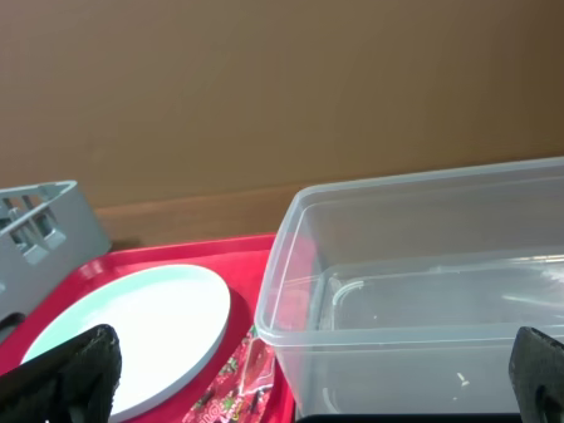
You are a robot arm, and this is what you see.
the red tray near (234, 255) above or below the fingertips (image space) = above
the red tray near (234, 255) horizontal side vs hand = left
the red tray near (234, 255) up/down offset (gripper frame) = down: 18.9 centimeters
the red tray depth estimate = 47.5 centimeters
